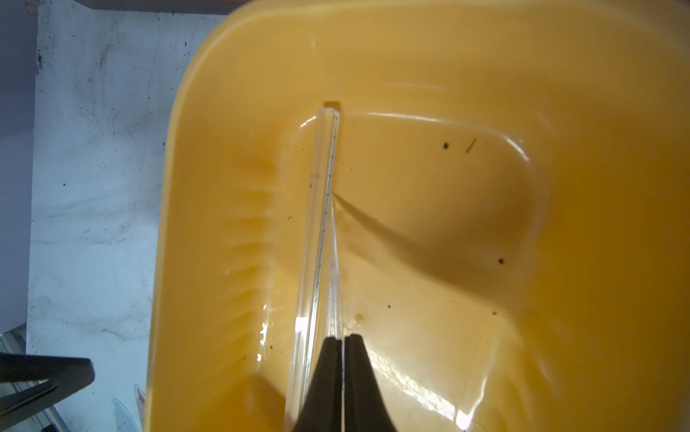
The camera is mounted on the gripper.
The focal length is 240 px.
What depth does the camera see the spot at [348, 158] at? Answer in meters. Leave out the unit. 0.135
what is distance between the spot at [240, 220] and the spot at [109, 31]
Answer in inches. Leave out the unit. 10.1
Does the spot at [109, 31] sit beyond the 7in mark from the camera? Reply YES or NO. YES
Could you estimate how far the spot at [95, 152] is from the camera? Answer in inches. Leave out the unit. 10.3
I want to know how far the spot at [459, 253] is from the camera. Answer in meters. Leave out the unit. 0.116
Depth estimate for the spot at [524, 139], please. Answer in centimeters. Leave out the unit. 10.1
